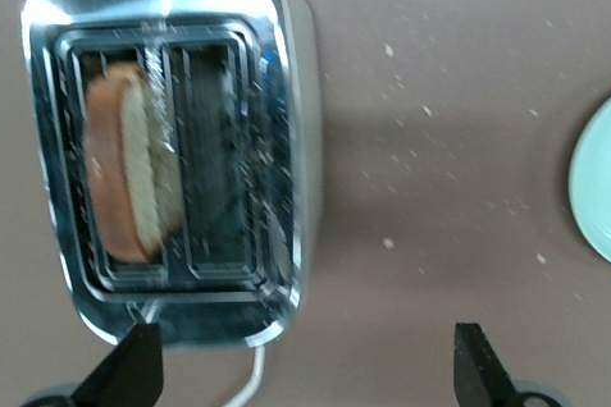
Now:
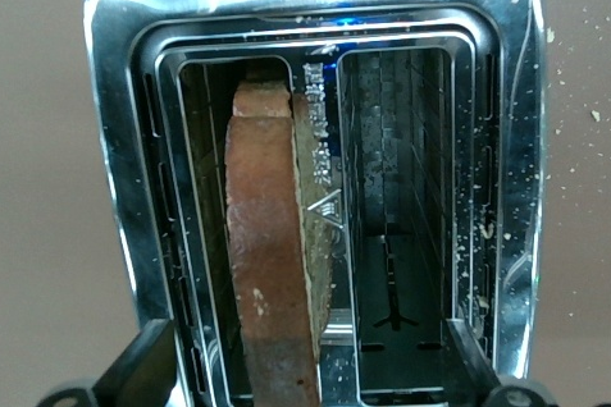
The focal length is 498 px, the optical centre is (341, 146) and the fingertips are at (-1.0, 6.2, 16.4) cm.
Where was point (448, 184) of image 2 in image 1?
[237, 126]
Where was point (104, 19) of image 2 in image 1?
[34, 26]
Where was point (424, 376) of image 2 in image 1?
[237, 258]
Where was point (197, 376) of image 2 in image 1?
[87, 252]
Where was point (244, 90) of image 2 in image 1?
[112, 64]
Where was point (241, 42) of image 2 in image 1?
[111, 39]
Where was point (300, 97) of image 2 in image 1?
[145, 70]
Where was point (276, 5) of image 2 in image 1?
[128, 18]
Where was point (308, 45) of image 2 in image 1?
[149, 41]
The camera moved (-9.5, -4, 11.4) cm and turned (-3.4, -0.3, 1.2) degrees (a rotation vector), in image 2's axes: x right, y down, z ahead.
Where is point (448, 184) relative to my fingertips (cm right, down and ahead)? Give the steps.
In image 1: (237, 126)
Lens distortion: small
With the camera's turn undone = (237, 126) rotated by (3.4, 0.3, -1.2) degrees = (239, 99)
Disparity in x = 239 - 448 = -209 px
Pixels from centre = 239 - 341 = -102 px
Depth = (focal length * move right - pixels from centre * move ahead) / disparity = (498 * (-9.5) - (-102) * 11.4) / (-209) = (-4731 - (-1162.8)) / (-209) = -3568.2 / (-209) = 17.1 cm
Right of the camera = (x - centre x) * depth / focal length = (448 - 341) * 17.1 / 498 = 3.7 cm
Down from the camera = (y - centre y) * depth / focal length = (184 - 146) * 17.1 / 498 = 1.3 cm
Offset = (right, down, depth) - fingertips = (3.7, 1.3, 17.1) - (-1.0, 6.2, 16.4) = (4.7, -4.9, 0.7) cm
Between the fingers? no
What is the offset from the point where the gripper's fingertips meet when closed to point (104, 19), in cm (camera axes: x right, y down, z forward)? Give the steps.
In image 1: (34, 26)
Lens distortion: small
With the camera's turn undone = (34, 26) rotated by (3.4, 0.3, -1.2) degrees = (30, 1)
Disparity in x = 30 - 104 = -74 px
Pixels from centre = 30 - 341 = -311 px
Depth = (focal length * move right - pixels from centre * move ahead) / disparity = (498 * (-9.5) - (-311) * 11.4) / (-74) = (-4731 - (-3545.4)) / (-74) = -1185.6 / (-74) = 16.0 cm
Right of the camera = (x - centre x) * depth / focal length = (104 - 341) * 16.0 / 498 = -7.6 cm
Down from the camera = (y - centre y) * depth / focal length = (19 - 146) * 16.0 / 498 = -4.1 cm
Offset = (right, down, depth) - fingertips = (-7.6, -4.1, 16.0) - (-1.0, 6.2, 16.4) = (-6.6, -10.3, -0.4) cm
Between the fingers? no
